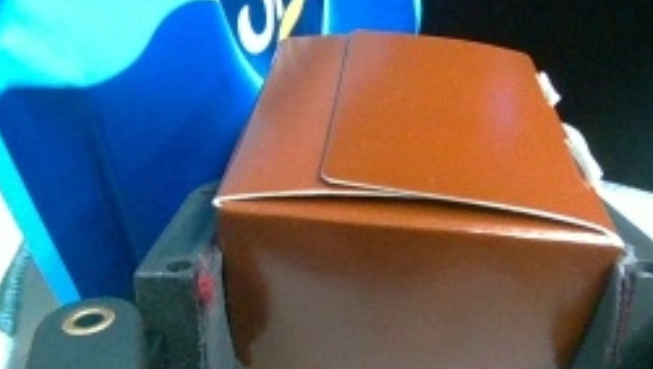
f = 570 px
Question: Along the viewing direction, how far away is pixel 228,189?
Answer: About 79 mm

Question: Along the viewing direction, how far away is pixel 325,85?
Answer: About 103 mm

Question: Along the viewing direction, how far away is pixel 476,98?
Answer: About 102 mm

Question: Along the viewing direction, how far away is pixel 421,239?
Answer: About 75 mm

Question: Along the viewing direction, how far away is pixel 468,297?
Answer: About 79 mm

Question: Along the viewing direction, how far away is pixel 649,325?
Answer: About 75 mm

